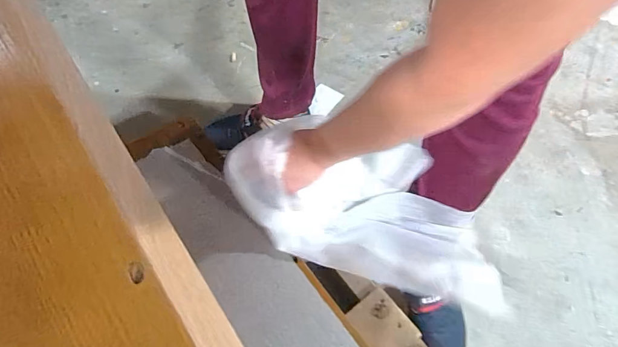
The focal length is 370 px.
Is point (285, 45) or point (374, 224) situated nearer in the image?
point (374, 224)

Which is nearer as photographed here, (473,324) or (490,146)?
(490,146)

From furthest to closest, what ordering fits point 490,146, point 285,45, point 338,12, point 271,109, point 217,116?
1. point 338,12
2. point 217,116
3. point 271,109
4. point 285,45
5. point 490,146

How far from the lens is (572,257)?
0.710 m

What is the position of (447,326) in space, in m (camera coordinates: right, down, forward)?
(0.222, 0.245, 0.592)

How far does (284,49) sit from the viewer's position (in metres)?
0.636

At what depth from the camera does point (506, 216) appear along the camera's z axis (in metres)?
0.748

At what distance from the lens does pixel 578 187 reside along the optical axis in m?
0.803

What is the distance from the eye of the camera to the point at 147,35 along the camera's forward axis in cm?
105.8

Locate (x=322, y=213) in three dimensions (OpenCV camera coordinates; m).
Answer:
(0.019, 0.056, 0.523)

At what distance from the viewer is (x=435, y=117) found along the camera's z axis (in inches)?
10.68

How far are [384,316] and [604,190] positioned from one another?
61.4cm

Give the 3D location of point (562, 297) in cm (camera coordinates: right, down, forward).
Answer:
(45.3, 22.1, 66.3)

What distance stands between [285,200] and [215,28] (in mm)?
779

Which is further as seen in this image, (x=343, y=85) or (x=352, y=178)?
(x=343, y=85)

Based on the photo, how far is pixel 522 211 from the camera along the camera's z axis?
75.8 cm

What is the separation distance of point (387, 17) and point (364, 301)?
900 millimetres

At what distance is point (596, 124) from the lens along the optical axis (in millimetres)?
900

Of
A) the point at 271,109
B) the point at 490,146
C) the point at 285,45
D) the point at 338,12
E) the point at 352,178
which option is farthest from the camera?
the point at 338,12

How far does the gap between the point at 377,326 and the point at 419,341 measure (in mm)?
63

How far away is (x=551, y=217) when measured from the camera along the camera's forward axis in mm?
754

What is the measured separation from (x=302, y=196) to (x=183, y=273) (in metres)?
0.333

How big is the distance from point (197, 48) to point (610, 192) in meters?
1.056
